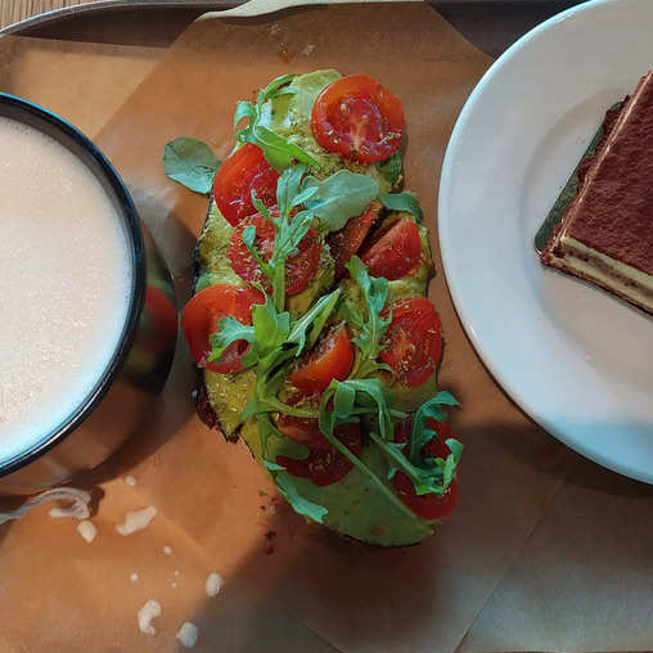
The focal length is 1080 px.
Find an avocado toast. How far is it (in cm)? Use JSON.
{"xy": [322, 309], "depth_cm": 35.9}
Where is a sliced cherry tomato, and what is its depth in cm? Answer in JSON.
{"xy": [406, 483], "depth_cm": 36.6}
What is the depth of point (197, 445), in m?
0.388
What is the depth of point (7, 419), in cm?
31.3
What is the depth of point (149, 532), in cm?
38.3
